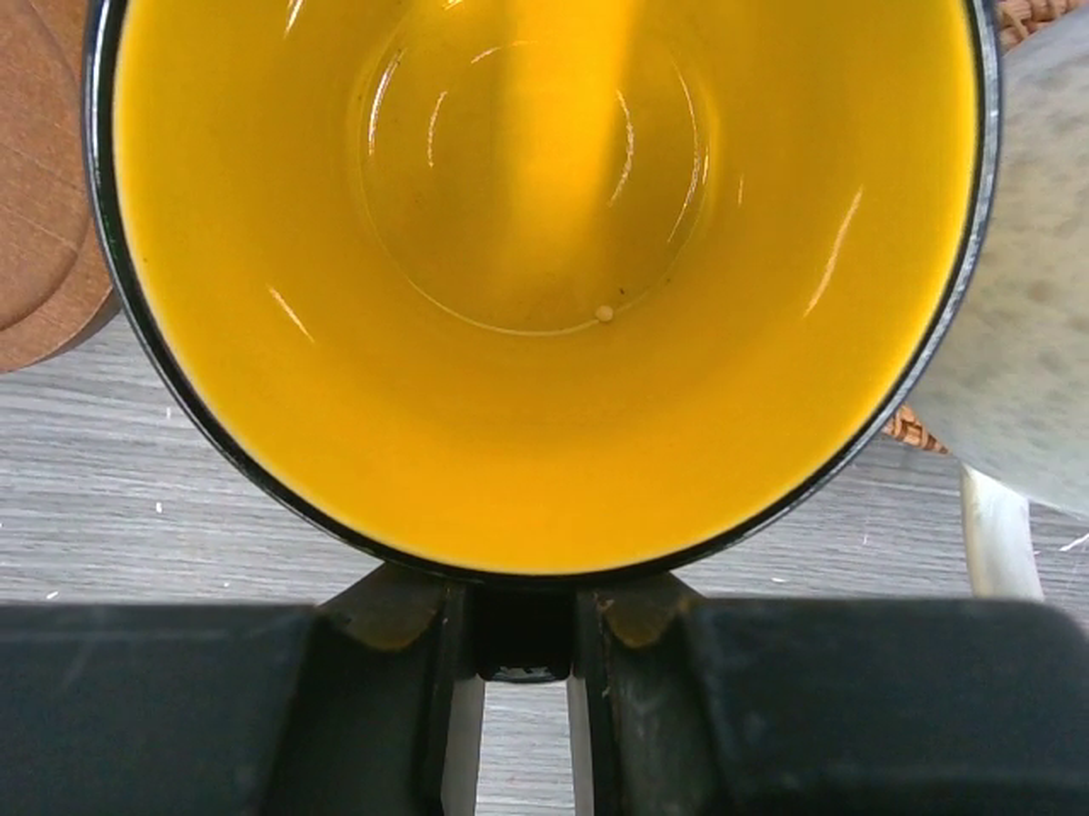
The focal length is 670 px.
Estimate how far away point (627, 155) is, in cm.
13.5
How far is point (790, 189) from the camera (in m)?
0.103
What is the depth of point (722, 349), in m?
0.104
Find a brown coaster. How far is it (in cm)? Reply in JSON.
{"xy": [58, 301], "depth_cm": 14.9}
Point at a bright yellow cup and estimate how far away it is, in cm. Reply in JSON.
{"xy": [538, 288], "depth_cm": 14.2}
